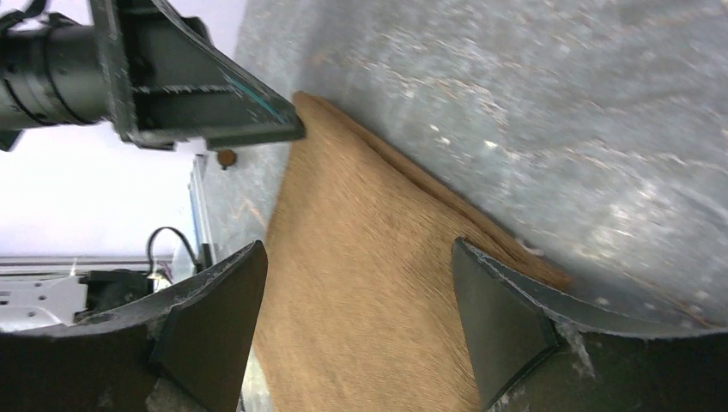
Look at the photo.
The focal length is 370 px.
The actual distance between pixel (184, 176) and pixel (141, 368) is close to 73 cm.
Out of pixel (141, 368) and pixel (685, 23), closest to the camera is pixel (141, 368).
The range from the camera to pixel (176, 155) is 69 cm.
